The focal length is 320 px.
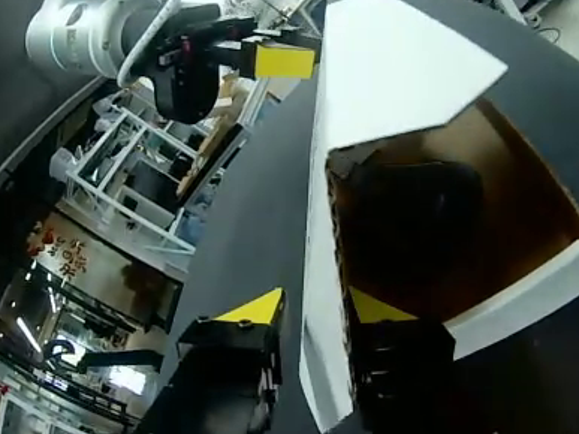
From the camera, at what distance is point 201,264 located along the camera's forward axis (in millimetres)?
630

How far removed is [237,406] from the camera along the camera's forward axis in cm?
6.9

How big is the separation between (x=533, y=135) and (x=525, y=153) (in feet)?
0.06

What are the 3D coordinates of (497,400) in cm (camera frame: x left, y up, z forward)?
(-9.0, -8.7, 10.1)

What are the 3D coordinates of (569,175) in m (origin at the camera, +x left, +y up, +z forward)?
(-0.144, 0.016, 0.114)

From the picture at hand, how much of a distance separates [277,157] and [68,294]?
3028mm

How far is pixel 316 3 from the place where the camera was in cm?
343.0

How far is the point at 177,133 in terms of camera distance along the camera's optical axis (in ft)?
11.94

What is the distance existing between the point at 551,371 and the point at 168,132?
13.067 feet

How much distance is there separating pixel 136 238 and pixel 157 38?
3.23 meters

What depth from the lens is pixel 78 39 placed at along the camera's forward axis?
0.23 m

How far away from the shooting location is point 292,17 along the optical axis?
361.5 cm

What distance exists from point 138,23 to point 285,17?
4.23 meters

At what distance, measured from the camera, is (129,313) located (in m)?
3.11

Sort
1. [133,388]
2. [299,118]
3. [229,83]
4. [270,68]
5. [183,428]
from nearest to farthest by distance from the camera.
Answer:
[183,428]
[270,68]
[299,118]
[229,83]
[133,388]

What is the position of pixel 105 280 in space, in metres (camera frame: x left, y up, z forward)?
(1.977, -0.729, 2.934)

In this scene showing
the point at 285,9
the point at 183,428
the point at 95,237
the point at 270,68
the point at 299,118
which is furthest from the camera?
the point at 285,9

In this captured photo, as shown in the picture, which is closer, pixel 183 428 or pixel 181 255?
pixel 183 428

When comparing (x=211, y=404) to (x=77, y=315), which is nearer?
(x=211, y=404)

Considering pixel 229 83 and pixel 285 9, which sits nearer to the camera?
pixel 229 83

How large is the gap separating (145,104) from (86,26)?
12.591 ft

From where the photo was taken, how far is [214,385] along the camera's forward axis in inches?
3.01

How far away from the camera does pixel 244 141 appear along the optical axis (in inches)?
57.11
